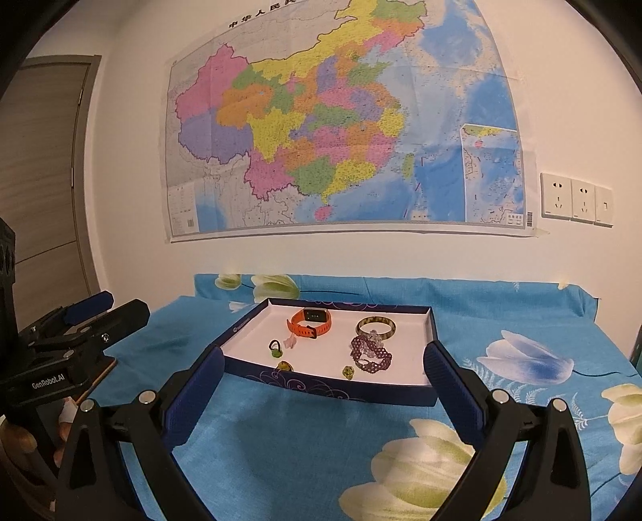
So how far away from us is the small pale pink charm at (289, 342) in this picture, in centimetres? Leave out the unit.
35.5

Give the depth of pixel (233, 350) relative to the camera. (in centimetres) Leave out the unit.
34.6

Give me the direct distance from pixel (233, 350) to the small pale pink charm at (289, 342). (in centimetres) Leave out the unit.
8.8

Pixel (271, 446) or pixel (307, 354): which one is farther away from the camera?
pixel (307, 354)

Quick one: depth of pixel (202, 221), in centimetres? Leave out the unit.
59.0

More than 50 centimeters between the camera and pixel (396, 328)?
nope

